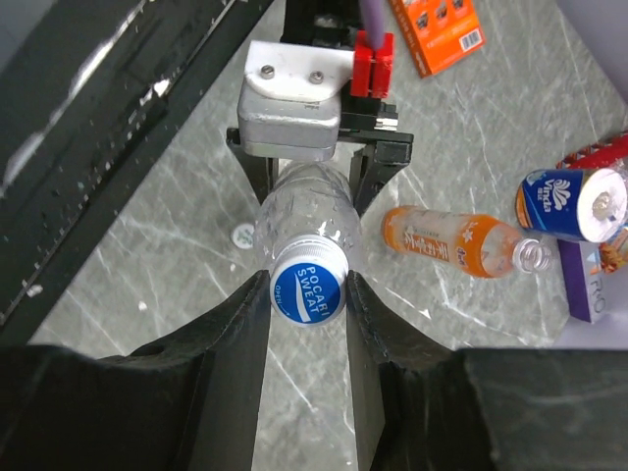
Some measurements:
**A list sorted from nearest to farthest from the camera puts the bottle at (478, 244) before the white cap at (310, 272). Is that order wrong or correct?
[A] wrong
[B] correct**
[A]

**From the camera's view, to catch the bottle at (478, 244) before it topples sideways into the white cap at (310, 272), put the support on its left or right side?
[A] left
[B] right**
[A]

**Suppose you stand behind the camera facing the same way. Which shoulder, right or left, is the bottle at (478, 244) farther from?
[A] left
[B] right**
[A]

